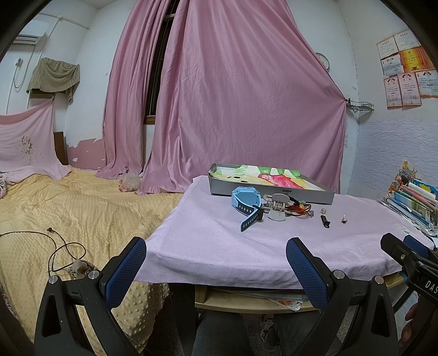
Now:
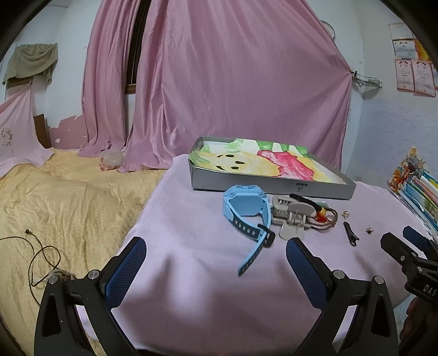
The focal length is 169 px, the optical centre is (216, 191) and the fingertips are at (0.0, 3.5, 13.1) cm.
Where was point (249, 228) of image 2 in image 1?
[247, 208]
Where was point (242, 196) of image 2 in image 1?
[244, 192]
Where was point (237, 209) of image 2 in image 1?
[241, 199]
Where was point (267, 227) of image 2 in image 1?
[258, 206]
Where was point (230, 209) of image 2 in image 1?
[236, 199]
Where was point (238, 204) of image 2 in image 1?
[241, 197]
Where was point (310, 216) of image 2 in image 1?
[291, 207]
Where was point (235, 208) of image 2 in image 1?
[239, 198]
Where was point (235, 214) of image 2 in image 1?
[239, 201]
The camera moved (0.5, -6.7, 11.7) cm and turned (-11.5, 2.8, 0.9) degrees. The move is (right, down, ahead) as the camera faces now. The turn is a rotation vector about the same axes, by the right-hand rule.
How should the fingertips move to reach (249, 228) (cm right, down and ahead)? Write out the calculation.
In image 1: (247, 208)
Lens distortion: small
With the camera's turn undone = (247, 208) rotated by (11.5, -2.8, -0.9) degrees = (239, 174)
Disparity in y = 174 − 228 = -54 px
Pixels from centre = 174 − 191 = -17 px
Depth = (focal length × move down − pixels from centre × move ahead) ÷ disparity = (169 × (-6.7) − (-17) × 11.7) ÷ (-54) = (-1132.3 − (-198.9)) ÷ (-54) = -933.4 ÷ (-54) = 17.3 cm
Right of the camera ≈ 3.4 cm
Down from the camera ≈ 4.0 cm
Offset = (right, down, depth) − fingertips = (3.4, 4.0, 17.3) − (0.0, 3.5, 13.1) = (3.4, 0.5, 4.2) cm
Is that point where the fingertips would close? no
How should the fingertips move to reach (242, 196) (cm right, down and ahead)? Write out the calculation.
In image 1: (244, 192)
Lens distortion: small
With the camera's turn undone = (244, 192) rotated by (11.5, -2.8, -0.9) degrees = (236, 157)
Disparity in y = 157 − 196 = -39 px
Pixels from centre = 157 − 191 = -34 px
Depth = (focal length × move down − pixels from centre × move ahead) ÷ disparity = (169 × (-6.7) − (-34) × 11.7) ÷ (-39) = (-1132.3 − (-397.8)) ÷ (-39) = -734.5 ÷ (-39) = 18.8 cm
Right of the camera = (x − centre x) × depth ÷ focal length = (242 − 216) × 18.8 ÷ 169 = 2.9 cm
Down from the camera = (y − centre y) × depth ÷ focal length = (196 − 191) × 18.8 ÷ 169 = 0.6 cm
Offset = (right, down, depth) − fingertips = (2.9, 0.6, 18.8) − (0.0, 3.5, 13.1) = (2.9, -2.9, 5.7) cm
Is that point where the fingertips would close? no
